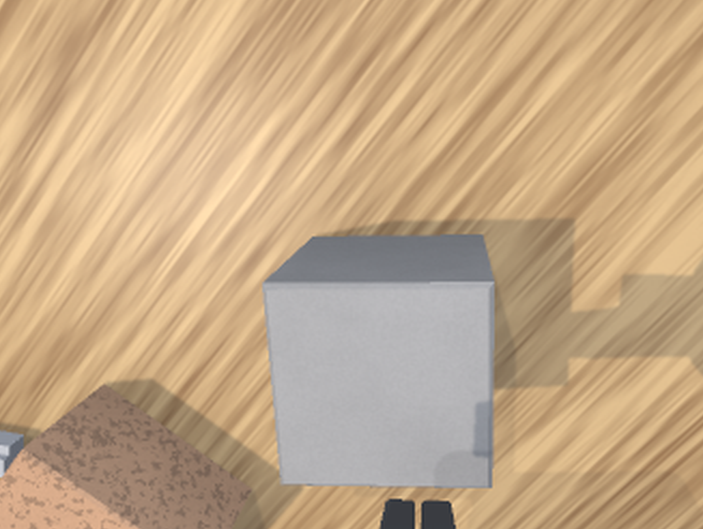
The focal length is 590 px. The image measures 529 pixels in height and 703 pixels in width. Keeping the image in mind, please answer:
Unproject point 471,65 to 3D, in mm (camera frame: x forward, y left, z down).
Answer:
(149, -32, -52)

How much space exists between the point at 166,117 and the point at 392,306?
0.294ft

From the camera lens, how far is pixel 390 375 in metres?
0.123

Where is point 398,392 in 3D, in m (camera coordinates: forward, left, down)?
(0.124, -0.011, 0.027)

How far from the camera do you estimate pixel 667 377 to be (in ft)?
0.528

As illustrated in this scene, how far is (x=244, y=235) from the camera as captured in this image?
0.172 meters

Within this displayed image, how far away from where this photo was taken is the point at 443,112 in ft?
0.503

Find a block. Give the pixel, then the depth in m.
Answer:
(383, 362), 0.123 m

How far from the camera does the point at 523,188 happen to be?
0.154 meters

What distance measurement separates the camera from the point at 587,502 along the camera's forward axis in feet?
0.576

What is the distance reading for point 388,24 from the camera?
0.150 meters

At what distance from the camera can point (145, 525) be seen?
6.31 inches

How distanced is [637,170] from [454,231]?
0.168 feet
